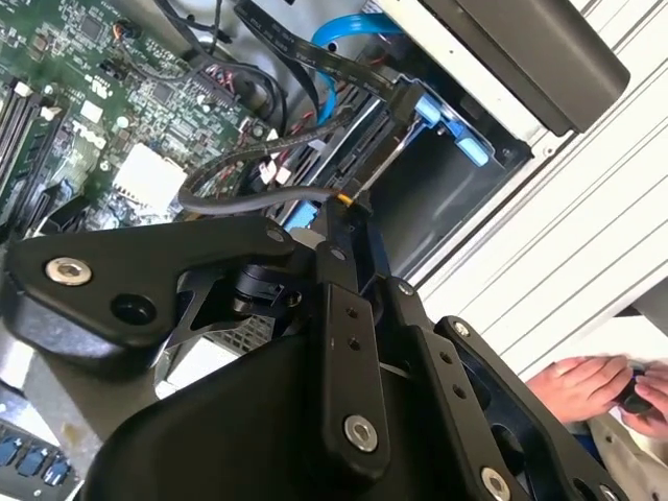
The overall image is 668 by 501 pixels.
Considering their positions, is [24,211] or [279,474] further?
[24,211]

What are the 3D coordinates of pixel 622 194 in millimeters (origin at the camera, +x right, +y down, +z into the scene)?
(252, -47, 355)

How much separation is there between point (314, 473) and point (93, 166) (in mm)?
343

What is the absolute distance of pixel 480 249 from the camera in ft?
1.261

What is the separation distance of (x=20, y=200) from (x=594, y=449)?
91.1 cm

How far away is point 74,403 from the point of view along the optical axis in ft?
0.204

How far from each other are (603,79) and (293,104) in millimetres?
209

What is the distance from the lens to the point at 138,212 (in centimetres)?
34.7

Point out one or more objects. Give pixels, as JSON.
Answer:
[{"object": "grey wire", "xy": [241, 198]}]

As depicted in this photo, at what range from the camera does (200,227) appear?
3.86 inches

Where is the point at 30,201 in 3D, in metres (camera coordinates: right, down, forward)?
(-0.247, -0.038, 0.335)

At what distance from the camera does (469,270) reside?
394 millimetres

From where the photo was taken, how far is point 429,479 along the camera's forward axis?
72mm

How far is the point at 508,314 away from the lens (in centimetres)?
41.7

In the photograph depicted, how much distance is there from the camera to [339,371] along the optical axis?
75 mm

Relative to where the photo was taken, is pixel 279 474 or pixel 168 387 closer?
pixel 279 474

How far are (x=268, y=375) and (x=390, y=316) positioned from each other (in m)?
0.047

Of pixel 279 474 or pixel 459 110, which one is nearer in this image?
pixel 279 474
